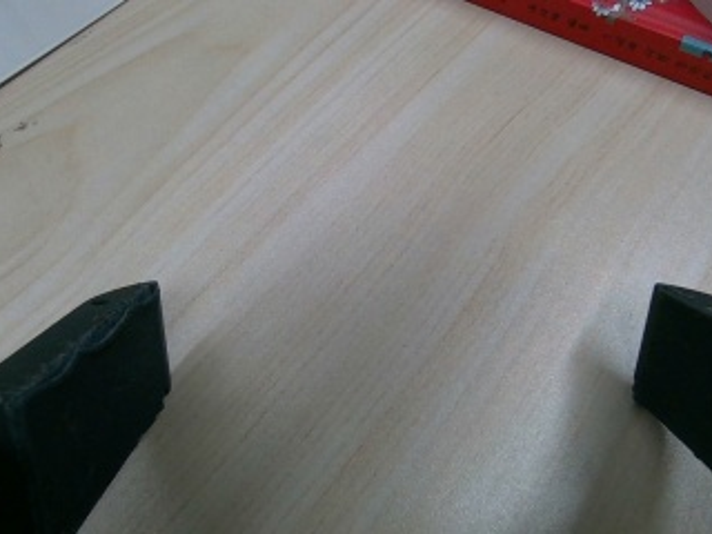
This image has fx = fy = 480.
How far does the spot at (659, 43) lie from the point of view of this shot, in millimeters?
130mm
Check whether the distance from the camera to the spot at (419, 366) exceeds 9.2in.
nope
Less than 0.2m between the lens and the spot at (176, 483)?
yep
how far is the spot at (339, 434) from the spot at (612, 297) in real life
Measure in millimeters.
66mm
